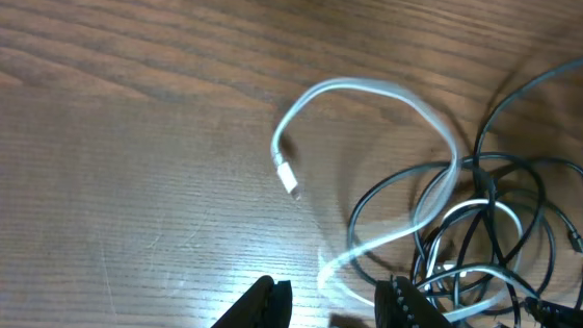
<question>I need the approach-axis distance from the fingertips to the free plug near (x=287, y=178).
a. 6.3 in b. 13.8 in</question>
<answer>a</answer>
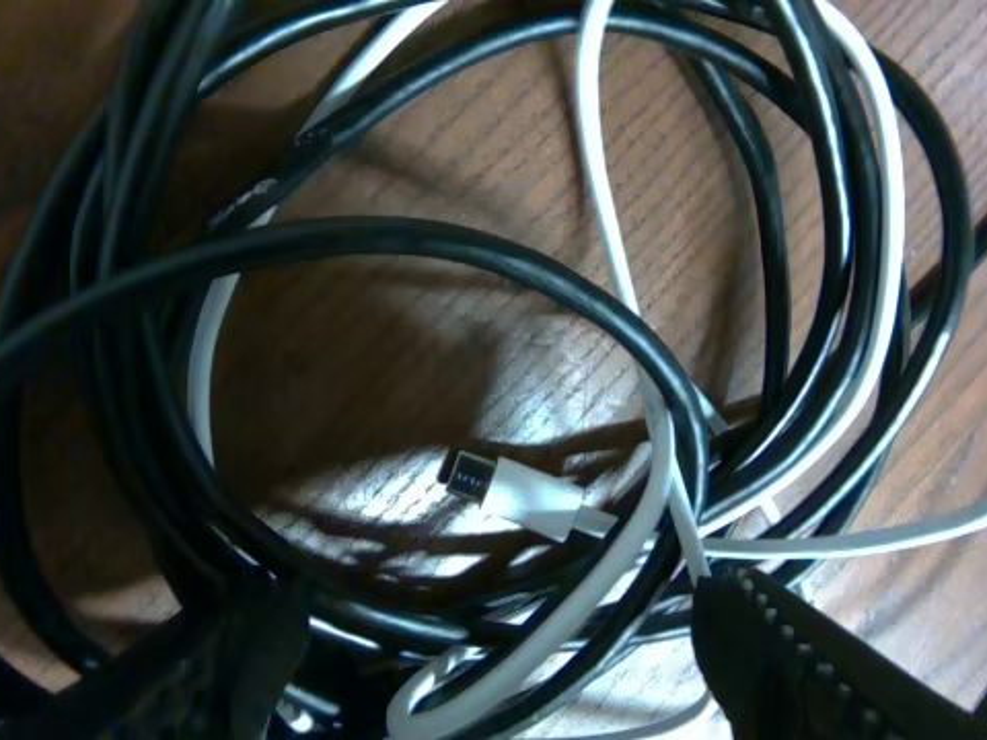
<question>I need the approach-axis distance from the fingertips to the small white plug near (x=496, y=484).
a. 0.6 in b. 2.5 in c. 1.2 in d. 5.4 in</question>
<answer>c</answer>
